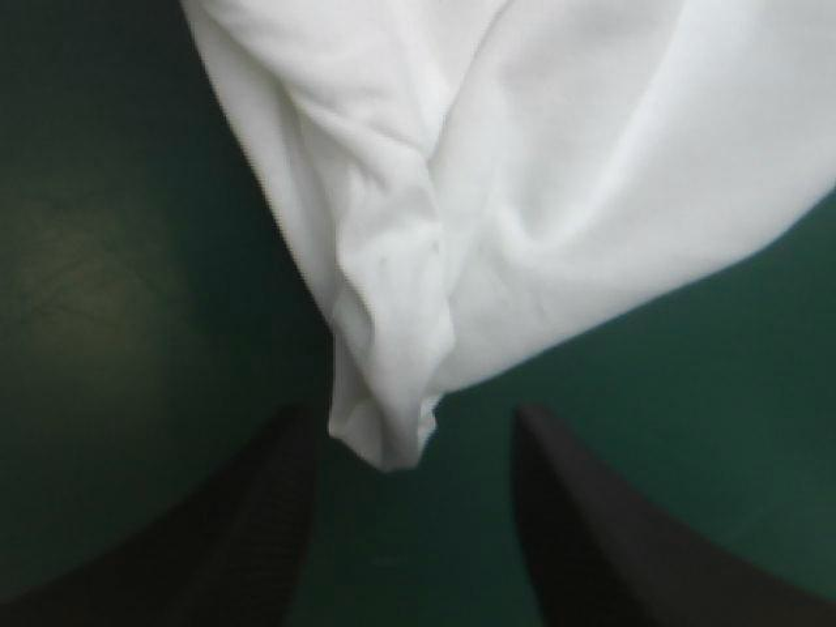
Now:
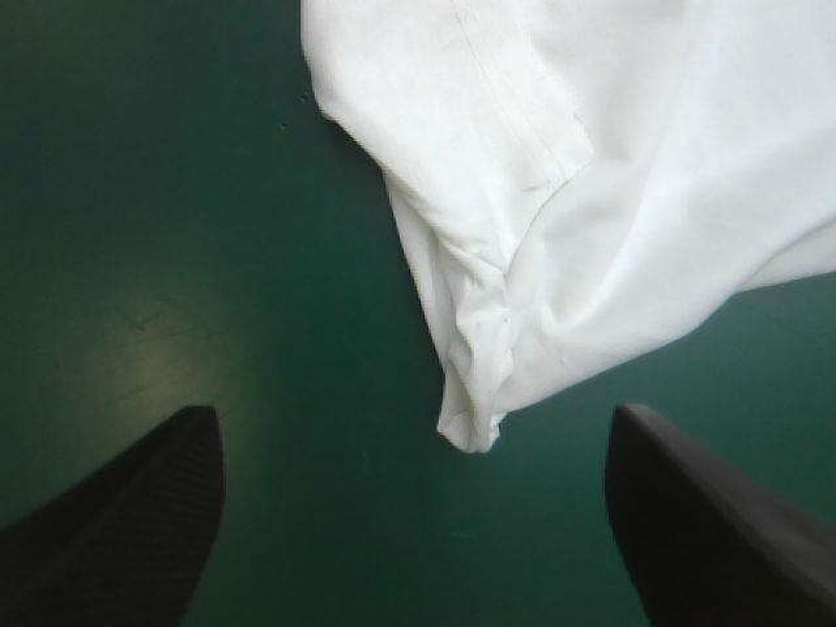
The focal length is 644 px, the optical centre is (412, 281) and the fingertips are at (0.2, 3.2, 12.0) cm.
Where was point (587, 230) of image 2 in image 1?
[581, 61]
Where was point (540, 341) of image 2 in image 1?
[500, 275]
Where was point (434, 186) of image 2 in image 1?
out of view
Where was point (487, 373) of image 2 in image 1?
[404, 355]
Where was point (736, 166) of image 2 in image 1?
out of view
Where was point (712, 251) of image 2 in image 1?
[810, 89]
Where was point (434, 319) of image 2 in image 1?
[302, 247]
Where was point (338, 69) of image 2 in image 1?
out of view
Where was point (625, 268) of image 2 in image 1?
[651, 132]
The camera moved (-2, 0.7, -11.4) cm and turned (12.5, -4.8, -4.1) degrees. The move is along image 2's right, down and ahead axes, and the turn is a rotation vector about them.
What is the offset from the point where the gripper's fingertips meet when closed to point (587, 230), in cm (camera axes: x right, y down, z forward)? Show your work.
Match in image 1: (581, 61)
Lens distortion: small
Corrected for the turn = (581, 61) rotated by (-12.5, 4.8, 4.1) degrees = (641, 220)
Disparity in x = 641 - 587 = 54 px
Pixels from centre = 641 - 412 = 229 px
Depth = (focal length * move right - pixels from centre * move ahead) / disparity = (644 * (-2) - 229 * (-11.4)) / 54 = (-1288 - (-2610.6)) / 54 = 1322.6 / 54 = 24.5 cm
Right of the camera = (x - centre x) * depth / focal length = (587 - 412) * 24.5 / 644 = 6.7 cm
Down from the camera = (y - centre y) * depth / focal length = (230 - 281) * 24.5 / 644 = -1.9 cm
Offset = (right, down, depth) - fingertips = (6.7, -1.9, 24.5) - (0.2, 3.2, 12.0) = (6.5, -5.1, 12.5) cm
Between the fingers? no
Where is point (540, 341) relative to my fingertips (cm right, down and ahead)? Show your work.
Match in image 1: (500, 275)
Lens distortion: small
Corrected for the turn = (500, 275) rotated by (-12.5, 4.8, 4.1) degrees = (554, 427)
Disparity in y = 427 - 341 = 86 px
Pixels from centre = 427 - 281 = 146 px
Depth = (focal length * move down - pixels from centre * move ahead) / disparity = (644 * 0.7 - 146 * (-11.4)) / 86 = (450.8 - (-1664.4)) / 86 = 2115.2 / 86 = 24.6 cm
Right of the camera = (x - centre x) * depth / focal length = (540 - 412) * 24.6 / 644 = 4.9 cm
Down from the camera = (y - centre y) * depth / focal length = (341 - 281) * 24.6 / 644 = 2.3 cm
Offset = (right, down, depth) - fingertips = (4.9, 2.3, 24.6) - (0.2, 3.2, 12.0) = (4.7, -0.9, 12.6) cm
Between the fingers? no
